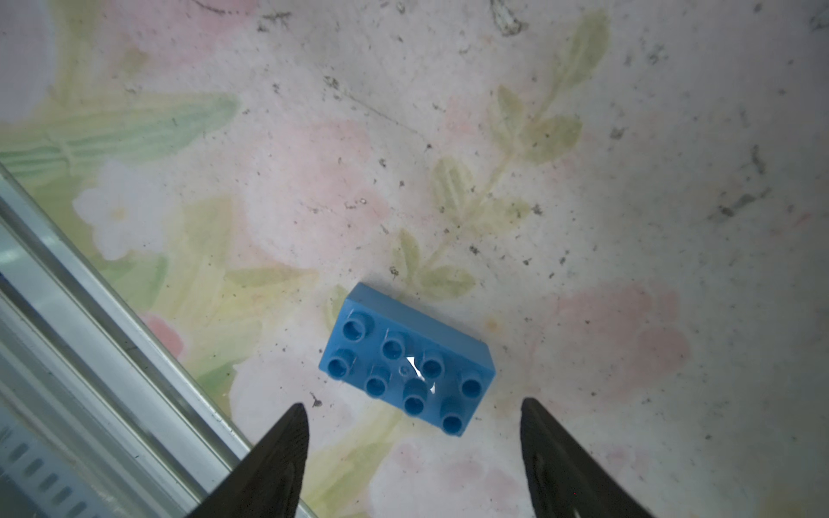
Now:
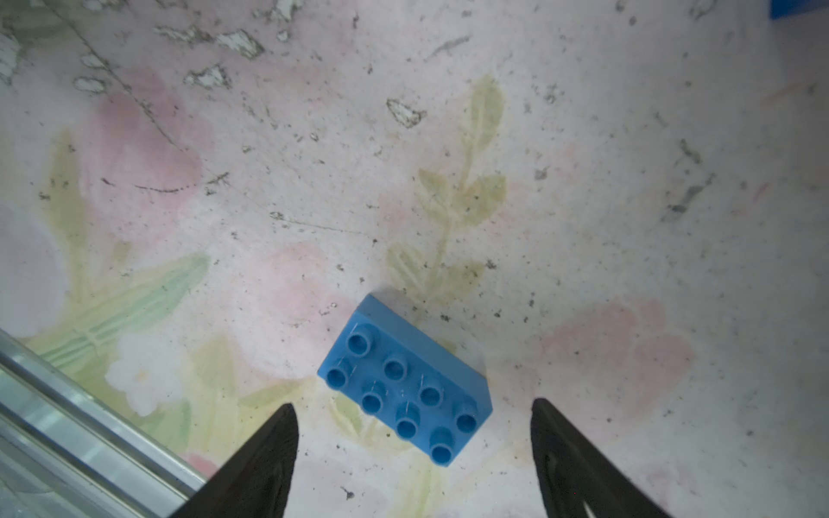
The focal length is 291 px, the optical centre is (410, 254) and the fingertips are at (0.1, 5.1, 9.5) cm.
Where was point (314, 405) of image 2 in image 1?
[309, 301]
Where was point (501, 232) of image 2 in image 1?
[559, 180]
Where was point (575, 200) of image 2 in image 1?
[639, 171]
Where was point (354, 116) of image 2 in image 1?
[451, 1]
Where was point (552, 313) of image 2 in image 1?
[578, 277]
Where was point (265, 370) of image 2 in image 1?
[266, 249]
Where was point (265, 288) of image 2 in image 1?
[293, 159]
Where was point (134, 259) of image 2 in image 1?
[147, 76]
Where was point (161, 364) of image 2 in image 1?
[146, 207]
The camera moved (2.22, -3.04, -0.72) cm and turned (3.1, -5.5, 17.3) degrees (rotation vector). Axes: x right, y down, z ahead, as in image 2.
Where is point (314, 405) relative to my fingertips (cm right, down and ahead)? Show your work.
Match in image 1: (309, 301)
Lens distortion: small, but non-square pixels can throw off triangulation
Depth ≈ 14.1 cm
Right of the camera ≈ -4.6 cm
Down from the camera ≈ 6.8 cm
Offset = (right, down, depth) − fingertips = (-4.6, 6.8, 14.1) − (0.1, 5.1, 9.5) = (-4.7, 1.7, 4.6) cm
Is that point where the fingertips would close? no
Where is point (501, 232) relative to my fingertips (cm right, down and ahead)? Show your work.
Match in image 1: (559, 180)
Lens distortion: small
With the camera's turn undone = (559, 180) rotated by (-3.1, 5.5, -17.3) degrees = (565, 147)
Shift in y = 147 − 232 = -85 px
Pixels from centre = 147 − 254 = -107 px
Depth = (focal length × move down − pixels from centre × move ahead) / shift = (291 × (-3.04) − (-107) × (-0.72)) / (-85) = (-884.64 − 77.04) / (-85) = -961.68 / (-85) = 11.3 cm
Right of the camera = (x − centre x) × depth / focal length = (501 − 410) × 11.3 / 291 = 3.5 cm
Down from the camera = (y − centre y) × depth / focal length = (232 − 254) × 11.3 / 291 = -0.9 cm
Offset = (right, down, depth) − fingertips = (3.5, -0.9, 11.3) − (0.1, 5.1, 9.5) = (3.4, -6.0, 1.8) cm
Is that point where the fingertips would close? no
